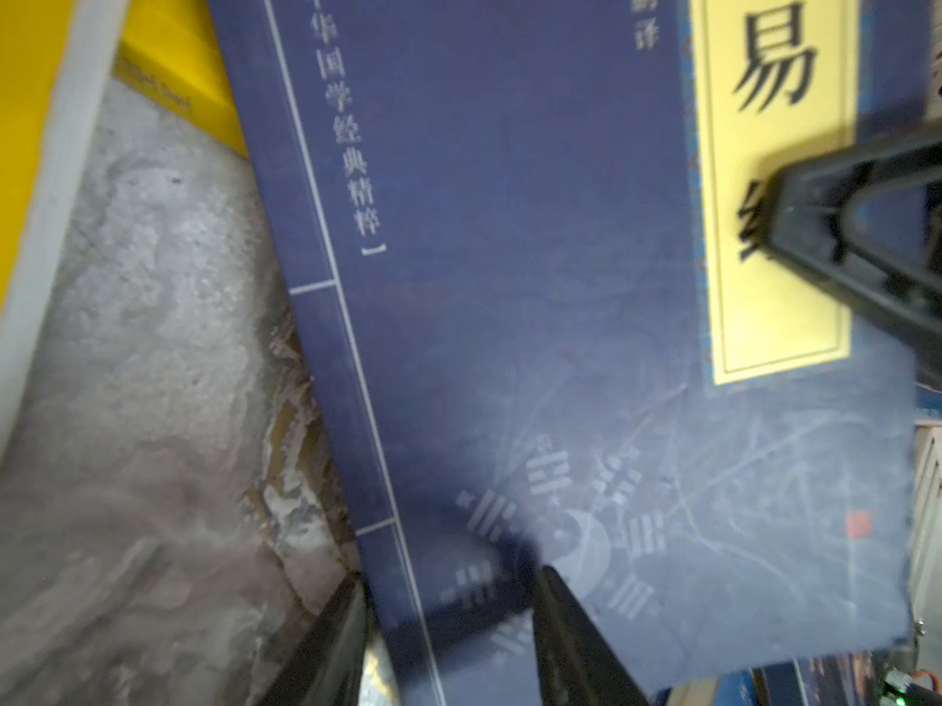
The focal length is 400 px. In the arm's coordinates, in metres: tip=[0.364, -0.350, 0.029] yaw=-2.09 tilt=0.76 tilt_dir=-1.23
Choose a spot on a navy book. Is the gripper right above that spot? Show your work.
Navy book: pixel (538, 335)
Where the gripper would land: (450, 584)
Error right in the picture ≈ 0.008 m
Error up in the picture ≈ 0.054 m
Picture right, in the arm's axes = (cos(yaw), sin(yaw)) = (cos(-2.09), sin(-2.09)) = (-0.496, -0.868)
Picture up, in the arm's axes = (-sin(yaw), cos(yaw)) = (0.868, -0.496)
Move = error right × picture right + error up × picture up = 0.008 × (-0.496, -0.868) + 0.054 × (0.868, -0.496) = (0.043, -0.034) m
New position = tip + move = (0.364, -0.350) + (0.043, -0.034) = (0.407, -0.384) m
Distance to move = √(0.043² + (-0.034)²) = 0.055 m
Lined up (within 0.02 m)? 0.055 ≥ 0.02, so no
